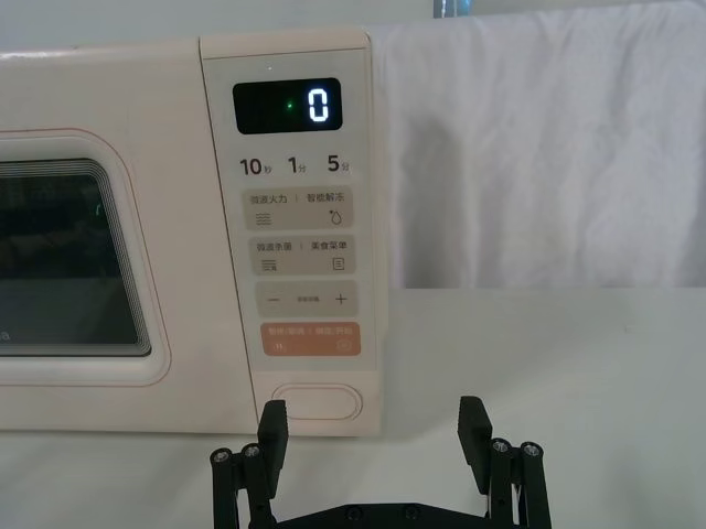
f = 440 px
Which sits closer to the camera, the point at column 120, row 106 or the orange key at pixel column 311, row 339, in this frame? Reply in plain English. Answer: The point at column 120, row 106, by the look of it.
Work out whether the point at column 55, row 177 or the point at column 295, row 455 is the more distant one. Reply in plain English. Answer: The point at column 295, row 455 is further.
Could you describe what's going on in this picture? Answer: A cream-coloured microwave with a dark door window and a control panel labelled in Chinese stands on a white surface, with pale fabric hanging behind it to the right. The two black jaws of a gripper reach in from the bottom edge, open and empty.
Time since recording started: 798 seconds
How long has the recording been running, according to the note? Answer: 798 seconds
Identify the one closer to the camera: the point at column 67, row 38 or the point at column 103, row 265. Reply in plain English. Answer: The point at column 103, row 265 is in front.
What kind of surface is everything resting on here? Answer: A plain white tabletop
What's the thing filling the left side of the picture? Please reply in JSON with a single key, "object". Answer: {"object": "microwave"}
